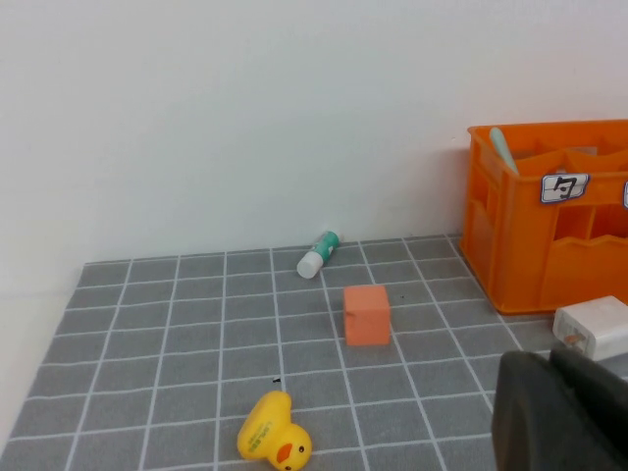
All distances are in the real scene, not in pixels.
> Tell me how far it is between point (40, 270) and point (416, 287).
Estimated: 40.4 centimeters.
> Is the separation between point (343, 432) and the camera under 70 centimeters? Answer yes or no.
Yes
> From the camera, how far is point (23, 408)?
Maybe 45.3 centimeters.
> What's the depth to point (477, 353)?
It's about 48.8 centimeters away.
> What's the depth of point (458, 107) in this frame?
The camera is 60.2 centimeters from point (458, 107).
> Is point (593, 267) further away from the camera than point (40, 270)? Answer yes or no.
No
